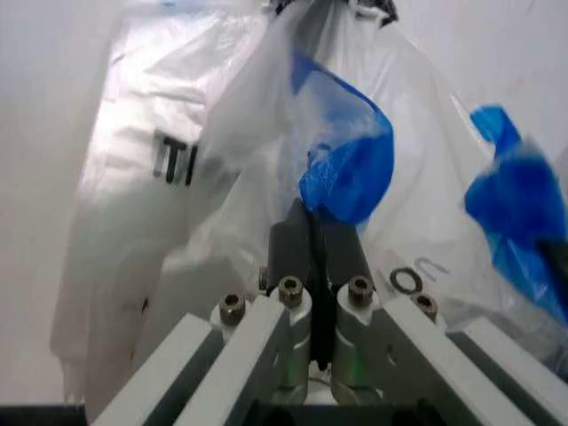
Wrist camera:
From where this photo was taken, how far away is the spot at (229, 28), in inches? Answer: 9.5 inches
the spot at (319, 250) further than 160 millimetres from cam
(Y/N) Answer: N
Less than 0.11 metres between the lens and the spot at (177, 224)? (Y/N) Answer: N
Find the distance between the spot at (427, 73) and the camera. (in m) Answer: 0.341 metres
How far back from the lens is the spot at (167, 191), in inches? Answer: 9.6 inches
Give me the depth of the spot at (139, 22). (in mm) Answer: 234 millimetres
